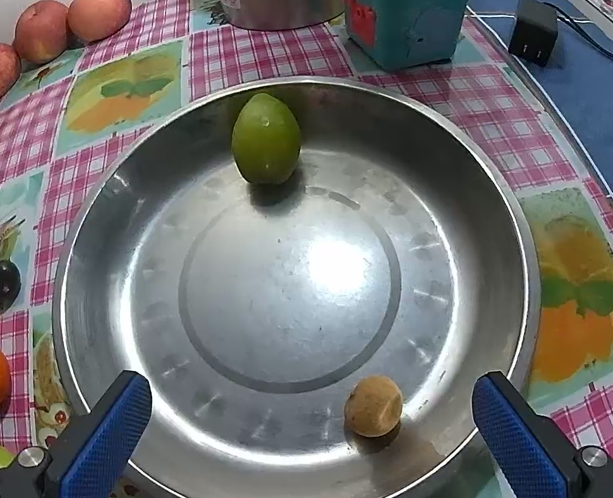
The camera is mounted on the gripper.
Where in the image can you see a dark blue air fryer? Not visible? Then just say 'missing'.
missing
Work out how far the spot at (358, 125) is from the camera's viewpoint. [meters] Digits only.
0.220
